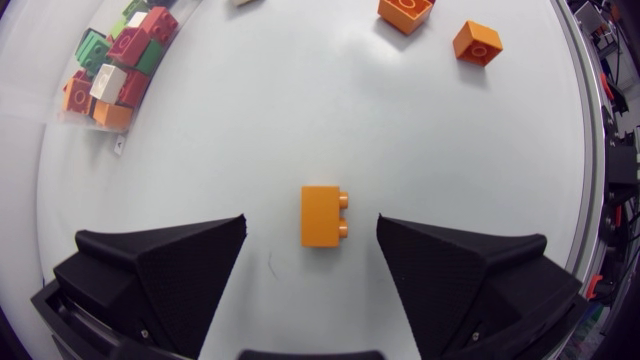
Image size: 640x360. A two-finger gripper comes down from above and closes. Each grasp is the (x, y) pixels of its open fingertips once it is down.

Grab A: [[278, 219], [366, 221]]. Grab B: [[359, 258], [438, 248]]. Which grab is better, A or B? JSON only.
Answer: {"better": "A", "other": "misses"}

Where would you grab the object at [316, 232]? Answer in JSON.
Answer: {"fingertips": [[288, 211], [356, 212]]}

